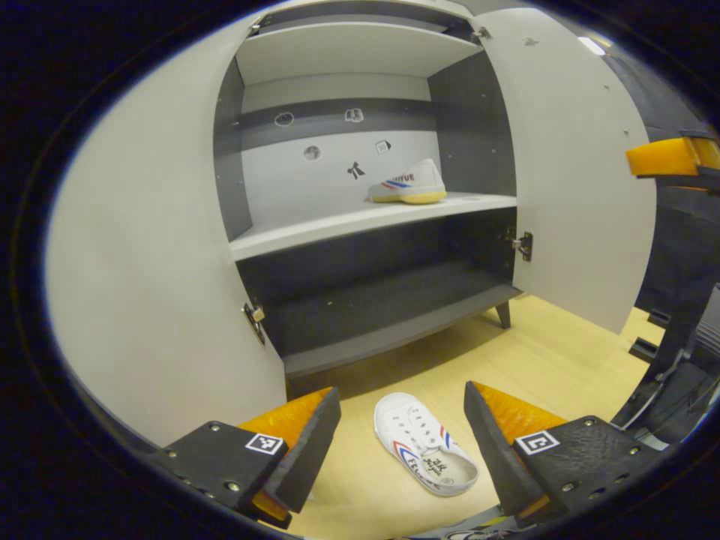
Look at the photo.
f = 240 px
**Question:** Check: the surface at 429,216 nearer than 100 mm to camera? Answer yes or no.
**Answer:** no

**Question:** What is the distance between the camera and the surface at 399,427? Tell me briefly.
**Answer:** The surface at 399,427 sits about 268 mm away.

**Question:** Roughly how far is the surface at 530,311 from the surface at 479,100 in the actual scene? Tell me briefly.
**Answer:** Roughly 597 mm in a straight line.

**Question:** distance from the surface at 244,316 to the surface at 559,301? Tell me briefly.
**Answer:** Best guess: 483 mm.

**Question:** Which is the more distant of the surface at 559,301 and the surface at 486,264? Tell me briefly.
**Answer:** The farther one is the surface at 486,264.

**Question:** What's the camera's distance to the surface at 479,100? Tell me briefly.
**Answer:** Somewhere near 337 mm.

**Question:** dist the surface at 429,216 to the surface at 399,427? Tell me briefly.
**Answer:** It's about 340 mm.

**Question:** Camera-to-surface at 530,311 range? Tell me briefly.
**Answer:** Close to 493 mm.

